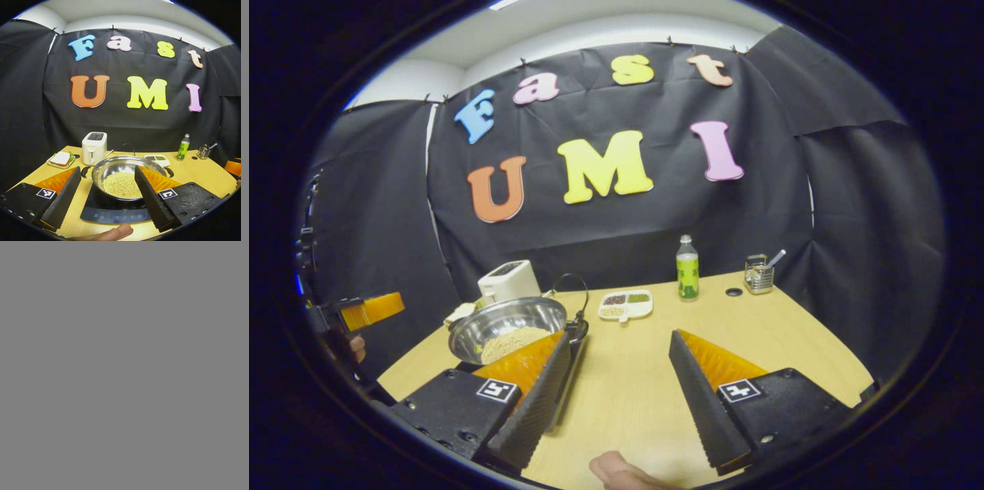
<question>Quick one: depth of the surface at (57,114)? Answer in inches.</question>
<answer>29.8</answer>
<question>what is distance of the surface at (107,188) to the camera
Answer in inches.</question>
<answer>11.0</answer>
<question>In this picture, how far from the camera is the pot near (121,179)? Answer in inches.</question>
<answer>13.3</answer>
